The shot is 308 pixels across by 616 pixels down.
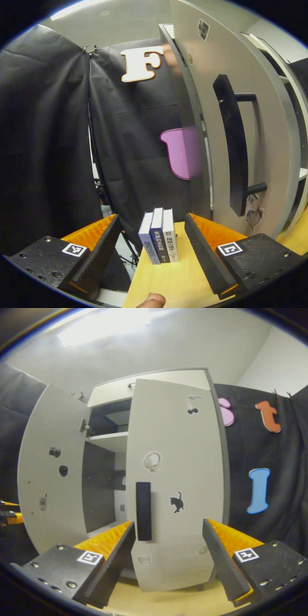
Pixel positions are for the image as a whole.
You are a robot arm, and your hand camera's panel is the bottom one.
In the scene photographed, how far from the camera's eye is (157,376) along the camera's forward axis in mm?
518

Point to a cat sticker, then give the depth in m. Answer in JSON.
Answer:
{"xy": [176, 501], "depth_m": 0.326}

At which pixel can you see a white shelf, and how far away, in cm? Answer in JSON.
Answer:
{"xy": [108, 440], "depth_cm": 56.3}

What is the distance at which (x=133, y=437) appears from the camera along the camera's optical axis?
0.320m

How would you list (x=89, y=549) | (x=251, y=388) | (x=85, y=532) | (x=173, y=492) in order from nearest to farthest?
(x=89, y=549) < (x=173, y=492) < (x=85, y=532) < (x=251, y=388)

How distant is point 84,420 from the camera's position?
520 mm

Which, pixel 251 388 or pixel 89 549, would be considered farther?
pixel 251 388

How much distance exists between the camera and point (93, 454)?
606 mm

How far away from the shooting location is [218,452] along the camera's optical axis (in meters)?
0.351

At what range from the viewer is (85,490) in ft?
1.758

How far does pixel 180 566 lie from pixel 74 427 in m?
0.660

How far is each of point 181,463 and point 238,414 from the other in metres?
0.731

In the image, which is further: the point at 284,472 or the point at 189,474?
the point at 284,472

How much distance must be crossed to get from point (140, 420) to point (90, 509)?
49.7 cm

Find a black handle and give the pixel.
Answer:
[143, 511]

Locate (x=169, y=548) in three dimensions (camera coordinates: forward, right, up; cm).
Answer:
(30.1, 3.6, -26.3)

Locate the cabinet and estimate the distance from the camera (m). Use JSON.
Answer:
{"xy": [149, 389], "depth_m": 0.353}

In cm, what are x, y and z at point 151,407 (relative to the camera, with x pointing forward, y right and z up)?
(34.8, -0.9, 16.8)

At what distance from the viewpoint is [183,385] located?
15.09 inches

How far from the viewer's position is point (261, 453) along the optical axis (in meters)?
0.673

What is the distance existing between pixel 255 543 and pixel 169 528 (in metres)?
0.268
